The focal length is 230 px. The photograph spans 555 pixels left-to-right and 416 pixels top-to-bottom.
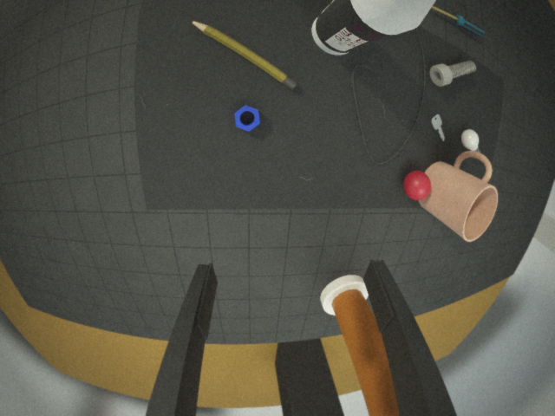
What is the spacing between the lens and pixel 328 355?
84.62 inches

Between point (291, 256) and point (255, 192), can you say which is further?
point (291, 256)

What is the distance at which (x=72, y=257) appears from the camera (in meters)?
0.287

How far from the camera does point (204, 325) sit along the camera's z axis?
0.093 metres

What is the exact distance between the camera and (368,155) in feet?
0.908

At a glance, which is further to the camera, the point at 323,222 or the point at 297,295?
the point at 297,295

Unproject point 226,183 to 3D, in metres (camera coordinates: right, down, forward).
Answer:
(-0.062, -0.030, 0.273)

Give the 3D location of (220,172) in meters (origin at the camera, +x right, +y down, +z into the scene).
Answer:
(-0.068, -0.042, 0.266)

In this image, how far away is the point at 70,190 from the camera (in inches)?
9.42

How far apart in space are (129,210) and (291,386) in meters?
1.818

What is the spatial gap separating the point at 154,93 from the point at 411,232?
43.9cm

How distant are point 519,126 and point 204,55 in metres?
0.652

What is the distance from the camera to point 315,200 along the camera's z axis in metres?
0.299

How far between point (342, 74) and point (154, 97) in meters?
0.220

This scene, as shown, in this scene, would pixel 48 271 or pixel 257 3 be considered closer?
pixel 257 3

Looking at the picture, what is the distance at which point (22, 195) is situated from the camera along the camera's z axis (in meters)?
0.220

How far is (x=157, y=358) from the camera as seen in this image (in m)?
1.864

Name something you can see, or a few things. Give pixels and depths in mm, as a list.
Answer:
- nut (247,126): 234 mm
- bolt (447,74): 207 mm
- pencil (246,54): 201 mm
- ball (417,185): 268 mm
- bottle (365,22): 120 mm
- bulb (470,140): 259 mm
